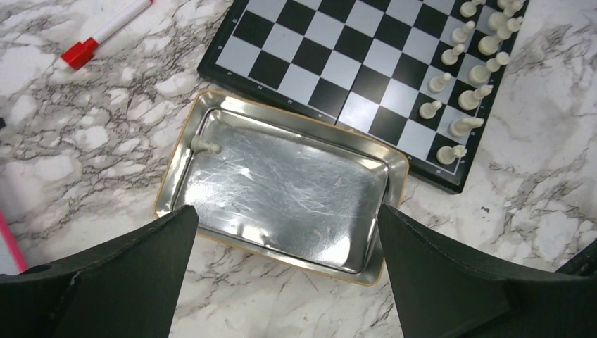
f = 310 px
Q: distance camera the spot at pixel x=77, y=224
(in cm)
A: 27.4 cm.
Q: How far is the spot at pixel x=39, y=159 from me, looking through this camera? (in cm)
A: 27.8 cm.
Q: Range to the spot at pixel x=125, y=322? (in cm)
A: 8.8 cm.
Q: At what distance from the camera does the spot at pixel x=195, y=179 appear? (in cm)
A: 28.5 cm.
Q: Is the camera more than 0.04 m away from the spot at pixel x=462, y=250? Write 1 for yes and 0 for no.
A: 1
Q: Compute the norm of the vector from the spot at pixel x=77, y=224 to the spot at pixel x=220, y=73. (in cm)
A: 19.0 cm.
